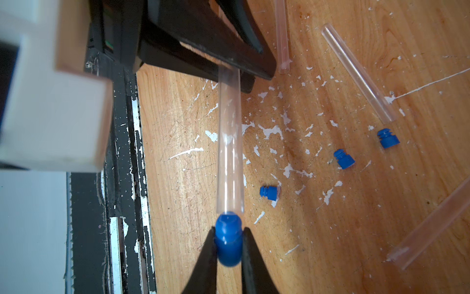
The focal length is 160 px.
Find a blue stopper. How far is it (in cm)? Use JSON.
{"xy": [229, 232], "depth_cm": 8.1}
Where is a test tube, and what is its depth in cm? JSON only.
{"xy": [374, 96], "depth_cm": 21.4}
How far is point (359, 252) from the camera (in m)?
0.19
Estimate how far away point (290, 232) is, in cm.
20.6
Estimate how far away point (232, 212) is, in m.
0.09
